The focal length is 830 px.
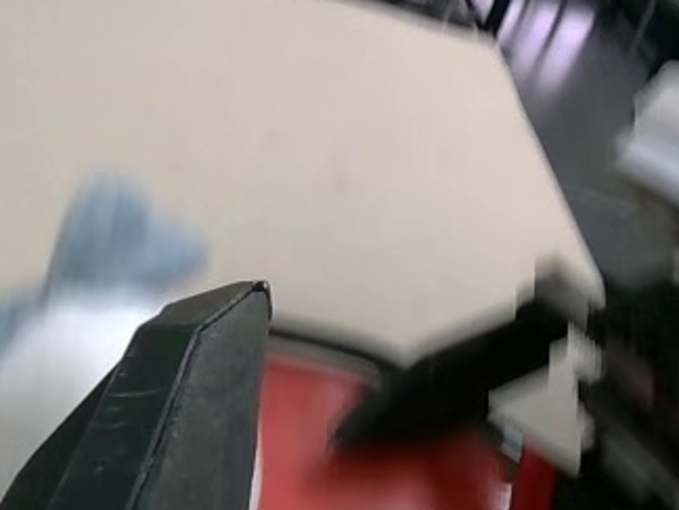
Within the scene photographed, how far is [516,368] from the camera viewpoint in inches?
8.51

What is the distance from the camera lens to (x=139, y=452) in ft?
0.225

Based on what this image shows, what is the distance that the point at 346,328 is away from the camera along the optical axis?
26.7cm

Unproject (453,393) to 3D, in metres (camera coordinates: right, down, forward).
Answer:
(0.030, 0.036, 0.216)

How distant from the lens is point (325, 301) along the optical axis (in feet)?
0.912

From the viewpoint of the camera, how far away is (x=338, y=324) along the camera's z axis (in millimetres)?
267

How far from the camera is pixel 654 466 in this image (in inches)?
7.29

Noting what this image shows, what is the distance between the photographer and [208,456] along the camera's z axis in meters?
0.079

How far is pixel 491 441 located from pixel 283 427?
0.061 meters

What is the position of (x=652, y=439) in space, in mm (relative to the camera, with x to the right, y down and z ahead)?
(72, 42, 186)

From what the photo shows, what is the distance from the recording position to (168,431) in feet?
0.232

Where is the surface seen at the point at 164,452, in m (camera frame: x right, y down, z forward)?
(-0.014, 0.016, 0.069)

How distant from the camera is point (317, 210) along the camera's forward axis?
1.071 feet

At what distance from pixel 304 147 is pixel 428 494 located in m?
0.184

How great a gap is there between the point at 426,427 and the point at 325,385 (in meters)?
0.031
